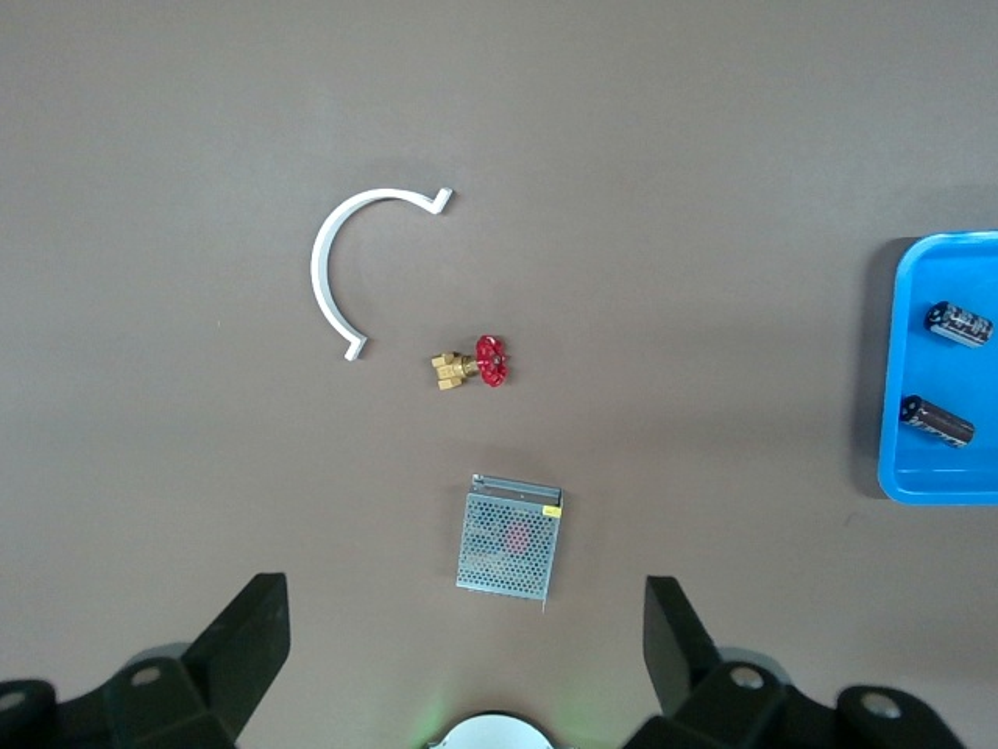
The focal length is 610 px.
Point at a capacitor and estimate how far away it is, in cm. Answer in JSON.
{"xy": [923, 414], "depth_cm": 57.7}
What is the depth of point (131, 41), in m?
0.60
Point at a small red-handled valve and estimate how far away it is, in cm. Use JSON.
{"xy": [452, 365], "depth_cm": 61.5}
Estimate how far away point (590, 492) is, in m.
0.66
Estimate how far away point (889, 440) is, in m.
0.58
